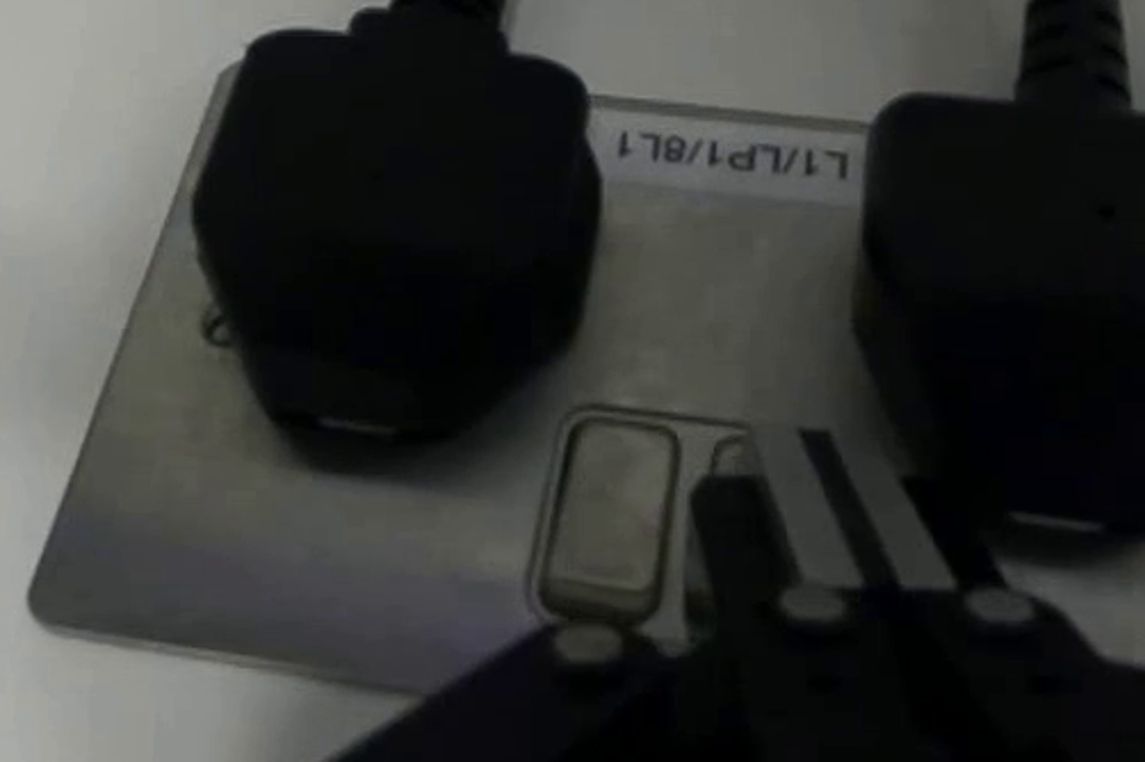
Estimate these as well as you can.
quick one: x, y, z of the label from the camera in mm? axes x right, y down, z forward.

[24, -26, 209]

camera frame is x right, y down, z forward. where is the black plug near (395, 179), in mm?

[-13, -19, 181]

